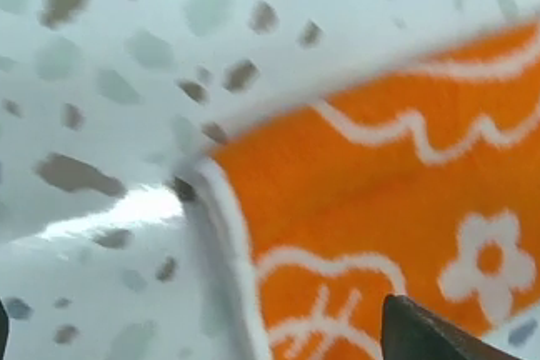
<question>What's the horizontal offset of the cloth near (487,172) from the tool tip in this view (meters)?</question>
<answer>right by 0.119</answer>
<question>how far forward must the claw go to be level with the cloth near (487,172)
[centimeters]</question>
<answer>10.9</answer>
